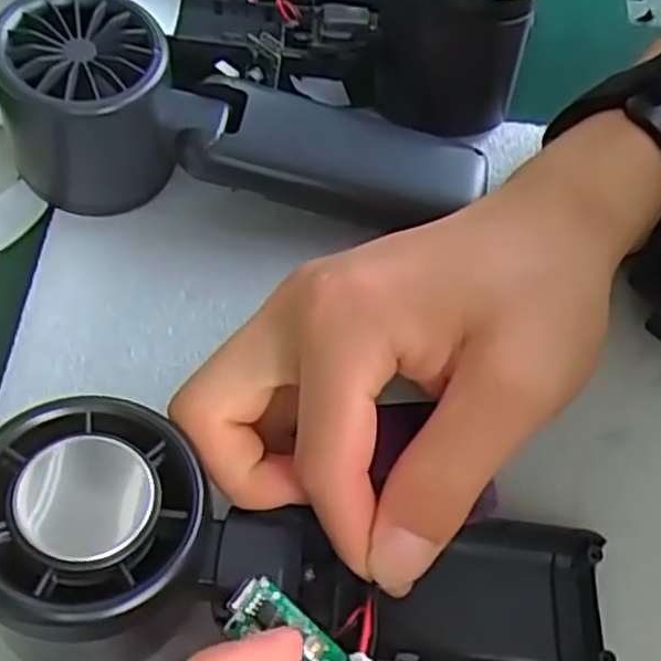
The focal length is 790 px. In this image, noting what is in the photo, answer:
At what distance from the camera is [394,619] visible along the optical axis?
0.205 m

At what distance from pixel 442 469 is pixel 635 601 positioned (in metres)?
0.086

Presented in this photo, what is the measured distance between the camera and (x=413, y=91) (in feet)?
1.030

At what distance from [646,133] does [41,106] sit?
18.0cm

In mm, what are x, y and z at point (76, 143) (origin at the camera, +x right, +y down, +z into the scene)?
(-80, -59, 252)

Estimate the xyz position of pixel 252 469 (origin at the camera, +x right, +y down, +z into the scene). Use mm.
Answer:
(-19, 35, 198)

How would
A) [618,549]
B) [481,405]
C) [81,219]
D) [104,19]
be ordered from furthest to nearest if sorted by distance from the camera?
[81,219]
[104,19]
[618,549]
[481,405]

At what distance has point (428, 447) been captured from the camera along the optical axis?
18.2 centimetres

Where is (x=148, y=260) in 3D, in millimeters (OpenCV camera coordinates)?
(-64, -25, 281)

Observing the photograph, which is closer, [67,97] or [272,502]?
[272,502]

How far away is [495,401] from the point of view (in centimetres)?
17.7

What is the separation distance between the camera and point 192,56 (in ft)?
0.937

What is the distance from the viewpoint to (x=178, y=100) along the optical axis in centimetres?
26.9

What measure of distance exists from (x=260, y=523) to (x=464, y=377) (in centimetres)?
6.6

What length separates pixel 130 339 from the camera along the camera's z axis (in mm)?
263

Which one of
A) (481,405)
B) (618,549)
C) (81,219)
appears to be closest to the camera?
(481,405)

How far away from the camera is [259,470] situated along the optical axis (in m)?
0.198

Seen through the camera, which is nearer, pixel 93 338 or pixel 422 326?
pixel 422 326

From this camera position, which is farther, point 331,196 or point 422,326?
point 331,196

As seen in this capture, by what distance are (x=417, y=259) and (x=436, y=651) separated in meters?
0.102

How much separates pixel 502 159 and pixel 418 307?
0.144 m

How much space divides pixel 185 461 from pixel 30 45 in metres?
0.145

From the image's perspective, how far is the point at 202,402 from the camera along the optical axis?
7.67 inches
